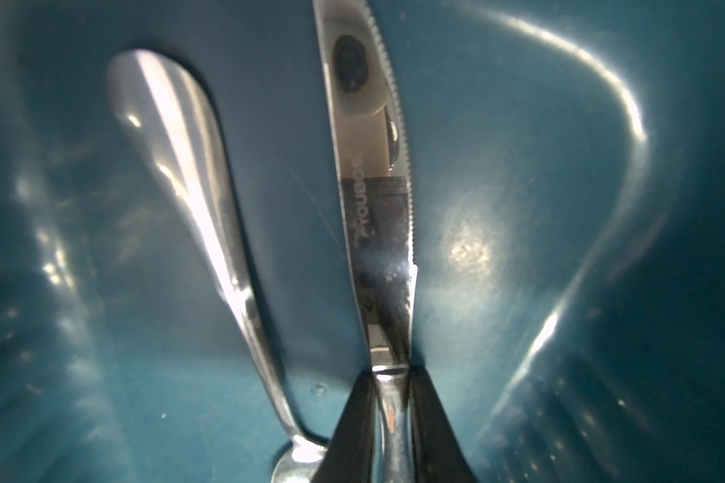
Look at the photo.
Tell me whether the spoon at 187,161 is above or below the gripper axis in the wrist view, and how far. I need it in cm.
Shift 7.3 centimeters up to line up.
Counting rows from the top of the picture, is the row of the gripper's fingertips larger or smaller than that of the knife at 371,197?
The row number is larger for the gripper's fingertips.
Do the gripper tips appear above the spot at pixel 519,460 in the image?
Yes.
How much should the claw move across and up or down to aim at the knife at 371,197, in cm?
Roughly 0.2 centimeters left and 6.5 centimeters up.
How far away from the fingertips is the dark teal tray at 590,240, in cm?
7.5 centimeters in a straight line.
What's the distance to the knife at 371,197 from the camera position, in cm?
Somewhere near 6.3 centimeters.
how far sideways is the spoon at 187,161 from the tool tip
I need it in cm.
Best guess: 3.9 centimeters left.
